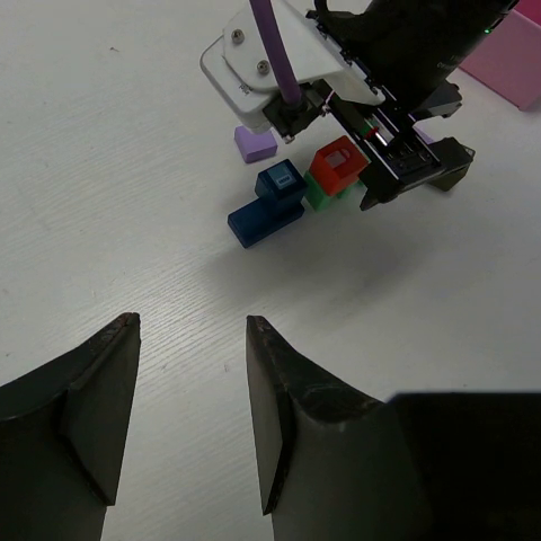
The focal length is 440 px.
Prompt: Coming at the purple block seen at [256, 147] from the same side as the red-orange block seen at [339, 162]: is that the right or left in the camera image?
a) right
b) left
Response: a) right

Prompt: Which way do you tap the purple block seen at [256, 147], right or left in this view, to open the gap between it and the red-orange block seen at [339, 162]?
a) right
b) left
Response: b) left

